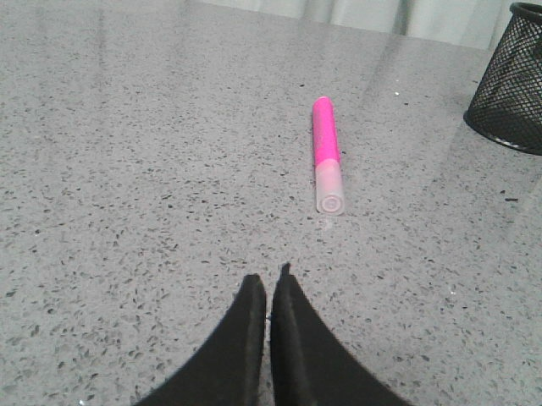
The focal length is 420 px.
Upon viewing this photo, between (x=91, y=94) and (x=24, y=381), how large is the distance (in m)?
0.21

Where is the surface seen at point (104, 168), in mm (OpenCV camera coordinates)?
(-89, -9, 224)

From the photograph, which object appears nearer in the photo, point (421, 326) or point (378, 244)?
point (421, 326)

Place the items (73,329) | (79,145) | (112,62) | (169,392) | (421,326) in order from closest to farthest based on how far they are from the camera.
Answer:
(169,392) → (73,329) → (421,326) → (79,145) → (112,62)

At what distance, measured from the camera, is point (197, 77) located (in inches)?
13.67

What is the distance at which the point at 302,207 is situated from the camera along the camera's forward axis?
227 mm

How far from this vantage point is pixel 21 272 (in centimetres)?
16.2

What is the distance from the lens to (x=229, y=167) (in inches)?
9.68

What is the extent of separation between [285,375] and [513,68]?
0.34 meters

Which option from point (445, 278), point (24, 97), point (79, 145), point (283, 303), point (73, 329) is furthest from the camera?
point (24, 97)

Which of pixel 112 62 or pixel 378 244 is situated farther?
pixel 112 62

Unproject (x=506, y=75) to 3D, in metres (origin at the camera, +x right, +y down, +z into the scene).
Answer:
(0.189, -0.089, 0.340)

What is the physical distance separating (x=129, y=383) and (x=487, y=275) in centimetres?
17.1

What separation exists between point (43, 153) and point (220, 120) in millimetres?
113

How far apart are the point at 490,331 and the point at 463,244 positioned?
57 millimetres

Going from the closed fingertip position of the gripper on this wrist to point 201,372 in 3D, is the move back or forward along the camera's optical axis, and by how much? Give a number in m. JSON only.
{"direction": "back", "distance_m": 0.048}

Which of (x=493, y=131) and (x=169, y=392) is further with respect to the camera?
(x=493, y=131)

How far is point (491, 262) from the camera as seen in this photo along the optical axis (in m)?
0.22

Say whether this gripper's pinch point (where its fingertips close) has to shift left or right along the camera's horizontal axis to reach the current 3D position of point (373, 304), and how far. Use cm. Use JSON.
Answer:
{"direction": "right", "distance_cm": 4.4}

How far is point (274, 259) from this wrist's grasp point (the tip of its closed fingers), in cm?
7.5

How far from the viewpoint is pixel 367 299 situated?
0.18 m

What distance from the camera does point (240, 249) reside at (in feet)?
0.63

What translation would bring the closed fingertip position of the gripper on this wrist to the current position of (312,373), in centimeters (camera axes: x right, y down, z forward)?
(0.7, -0.2, -4.7)

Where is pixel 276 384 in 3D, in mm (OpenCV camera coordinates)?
(1, 47, 100)

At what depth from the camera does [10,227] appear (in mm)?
179

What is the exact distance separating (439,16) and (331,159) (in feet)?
1.49

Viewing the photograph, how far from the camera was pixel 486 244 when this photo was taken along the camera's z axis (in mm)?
230
